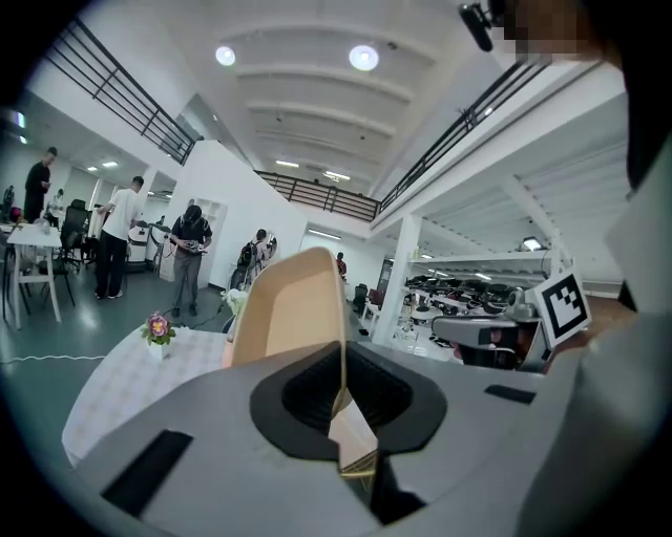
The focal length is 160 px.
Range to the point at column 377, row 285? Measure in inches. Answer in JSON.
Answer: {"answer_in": 233.5}
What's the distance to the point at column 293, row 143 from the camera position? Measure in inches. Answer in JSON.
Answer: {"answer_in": 235.5}
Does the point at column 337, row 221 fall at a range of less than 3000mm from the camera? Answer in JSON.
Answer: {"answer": false}
